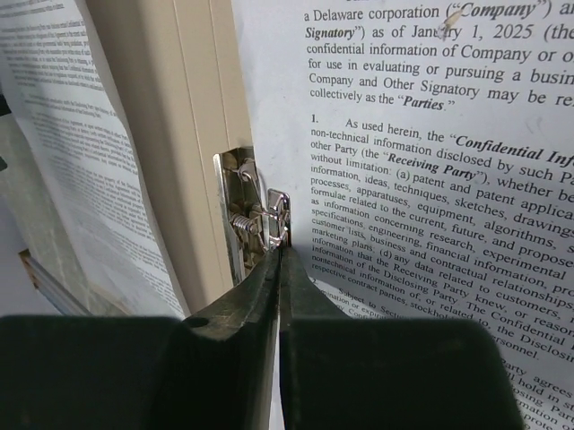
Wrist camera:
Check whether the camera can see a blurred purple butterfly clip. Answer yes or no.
no
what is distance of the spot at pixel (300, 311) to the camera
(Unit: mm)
approx. 81 millimetres
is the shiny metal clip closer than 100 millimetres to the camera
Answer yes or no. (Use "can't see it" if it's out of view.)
no
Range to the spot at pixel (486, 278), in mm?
approx. 104 millimetres
